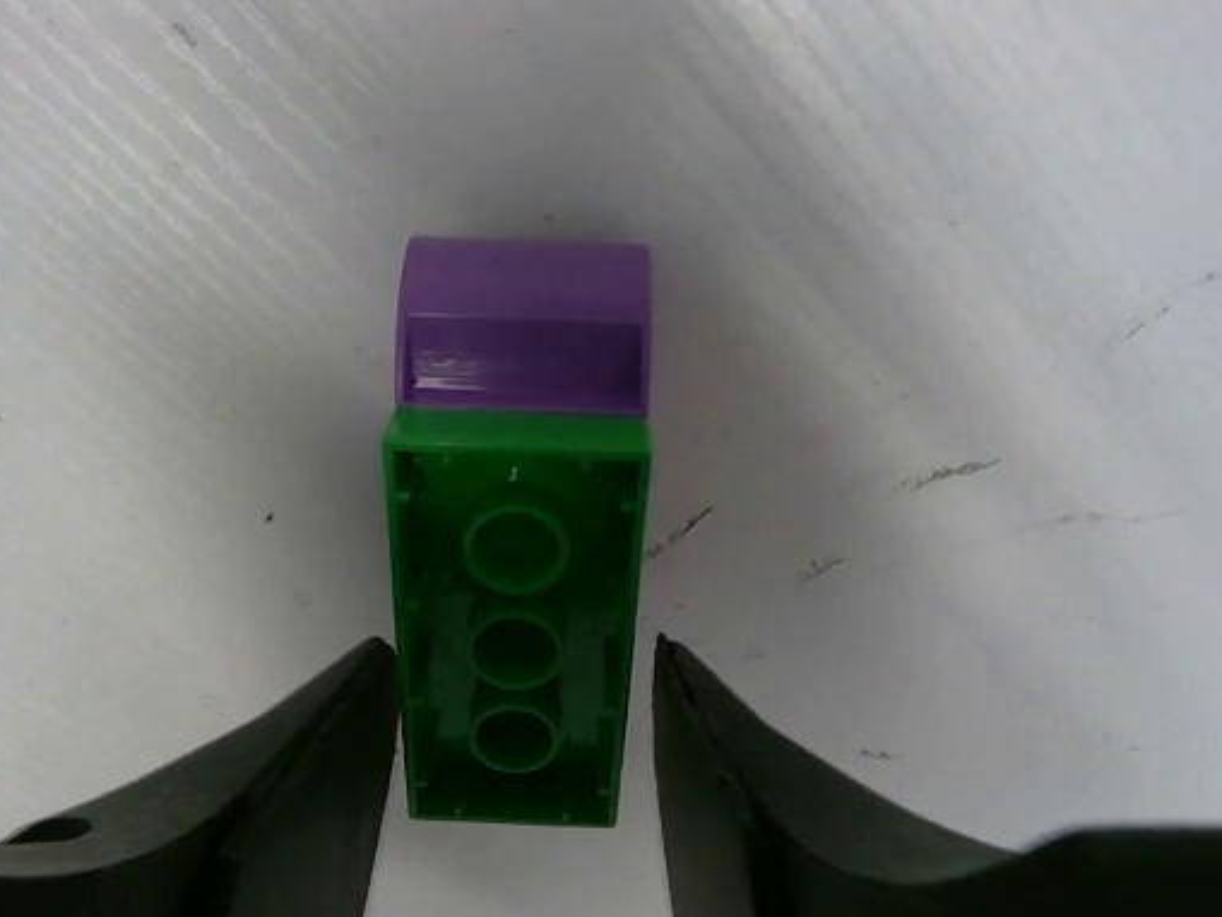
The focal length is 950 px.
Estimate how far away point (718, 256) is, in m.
0.130
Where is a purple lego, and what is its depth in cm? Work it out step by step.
Pixel: (506, 323)
Opposite edges: (397, 321), (650, 330)
Size in the image = √((650 - 397)² + (330 - 321)²) = 253 px
Actual size ≈ 3.1 cm
Distance = focal length × actual size / size in the image = 950 × 3.1 / 253 = 11.6 cm
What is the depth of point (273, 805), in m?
0.086
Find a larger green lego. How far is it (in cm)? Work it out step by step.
Pixel: (511, 509)
Opposite edges: (395, 612), (632, 622)
Size in the image = √((632 - 395)² + (622 - 612)²) = 237 px
Actual size ≈ 3.1 cm
Distance = focal length × actual size / size in the image = 950 × 3.1 / 237 = 12.4 cm
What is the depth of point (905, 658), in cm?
16.8
